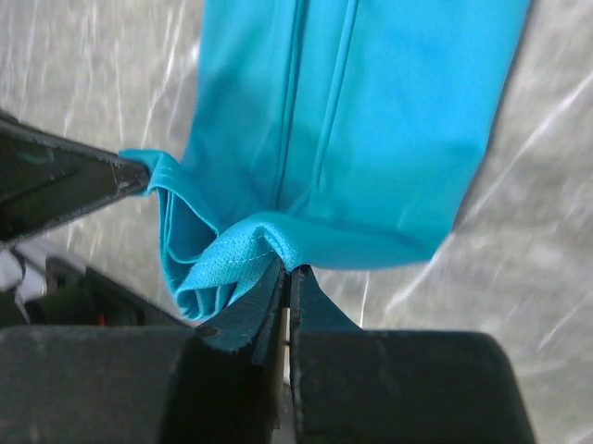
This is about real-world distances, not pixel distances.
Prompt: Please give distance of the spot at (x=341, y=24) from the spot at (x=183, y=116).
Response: Approx. 7 inches.

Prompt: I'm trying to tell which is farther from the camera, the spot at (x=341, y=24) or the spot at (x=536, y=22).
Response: The spot at (x=341, y=24).

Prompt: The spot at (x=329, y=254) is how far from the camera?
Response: Approx. 6 inches.

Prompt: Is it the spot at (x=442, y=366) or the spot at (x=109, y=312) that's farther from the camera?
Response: The spot at (x=109, y=312).

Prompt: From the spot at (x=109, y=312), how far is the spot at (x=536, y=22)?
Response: Approx. 19 inches.

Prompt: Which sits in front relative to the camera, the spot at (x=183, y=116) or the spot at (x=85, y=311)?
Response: The spot at (x=183, y=116).

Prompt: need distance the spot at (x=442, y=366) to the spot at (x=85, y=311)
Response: Approx. 20 inches.

